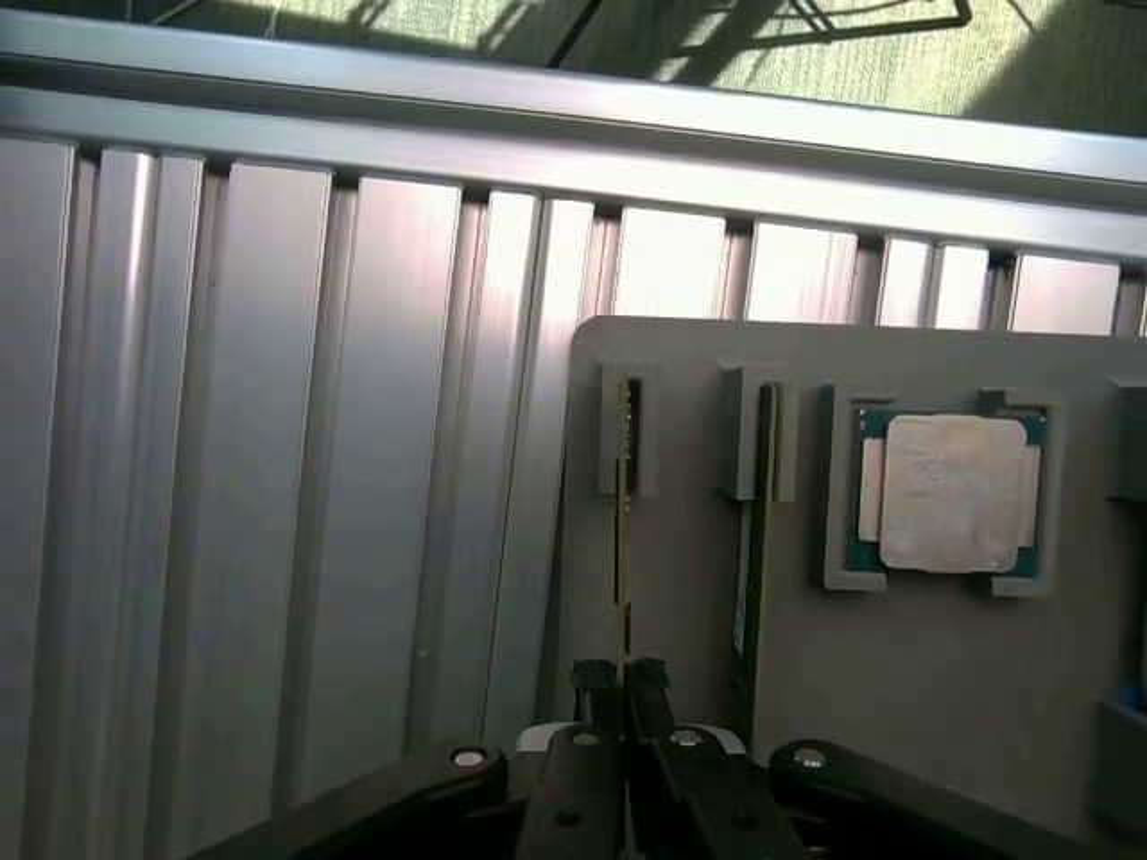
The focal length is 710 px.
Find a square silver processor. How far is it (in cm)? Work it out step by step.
Pixel: (952, 493)
Endpoints: (950, 571), (959, 416)
Span in the image = √((959 − 950)² + (571 − 416)²) = 155 px
Physical span ≈ 4.3 cm
Depth = focal length × physical span ÷ span in the image = 710 × 4.3 ÷ 155 = 19.7 cm
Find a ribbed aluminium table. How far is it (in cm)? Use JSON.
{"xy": [271, 538], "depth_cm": 21.6}
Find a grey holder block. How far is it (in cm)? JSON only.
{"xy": [896, 690], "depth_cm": 20.8}
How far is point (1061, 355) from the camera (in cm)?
20.6
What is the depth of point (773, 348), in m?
0.206
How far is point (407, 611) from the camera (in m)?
0.216
